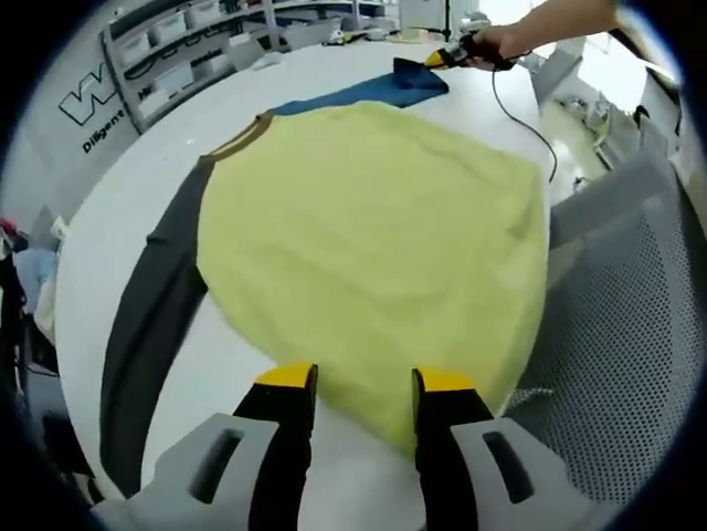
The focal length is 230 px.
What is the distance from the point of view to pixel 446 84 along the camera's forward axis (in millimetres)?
343

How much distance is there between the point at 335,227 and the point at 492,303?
5.29 inches

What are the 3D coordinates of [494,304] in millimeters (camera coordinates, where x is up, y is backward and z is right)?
(-28, -147, 98)

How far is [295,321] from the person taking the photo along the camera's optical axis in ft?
0.495

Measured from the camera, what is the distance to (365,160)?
0.228 meters

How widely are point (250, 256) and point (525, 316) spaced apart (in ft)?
0.730

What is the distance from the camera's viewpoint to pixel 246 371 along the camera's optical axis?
0.134m

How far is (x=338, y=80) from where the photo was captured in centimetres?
39.5

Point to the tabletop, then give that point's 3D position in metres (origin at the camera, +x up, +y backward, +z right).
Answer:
(254, 365), at (-0.067, -0.137, -0.069)

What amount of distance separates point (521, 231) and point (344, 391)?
198mm

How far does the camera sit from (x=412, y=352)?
13.7cm

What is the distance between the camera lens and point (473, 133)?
0.849ft

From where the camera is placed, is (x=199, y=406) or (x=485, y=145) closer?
(x=199, y=406)

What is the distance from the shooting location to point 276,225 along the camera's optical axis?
193 mm

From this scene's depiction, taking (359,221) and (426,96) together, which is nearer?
(359,221)

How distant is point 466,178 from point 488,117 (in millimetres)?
208

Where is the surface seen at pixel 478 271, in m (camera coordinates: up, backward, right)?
(-0.005, -0.160, 0.091)

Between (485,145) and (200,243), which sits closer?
(200,243)
